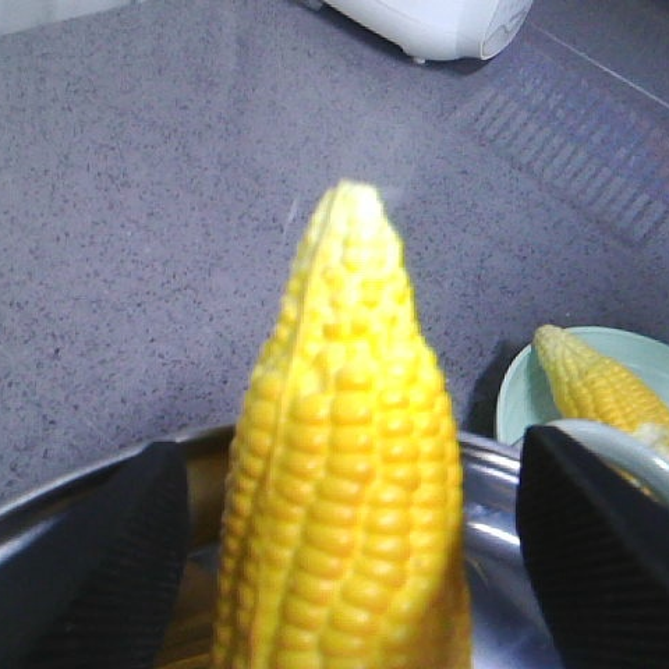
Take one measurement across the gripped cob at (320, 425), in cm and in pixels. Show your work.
True size ~ 3.5 cm
Edges: (237, 425), (455, 425)
Size in the image = 455 - 237 = 218 px
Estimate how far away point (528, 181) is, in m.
0.501
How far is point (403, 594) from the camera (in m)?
0.099
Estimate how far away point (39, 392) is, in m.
0.259
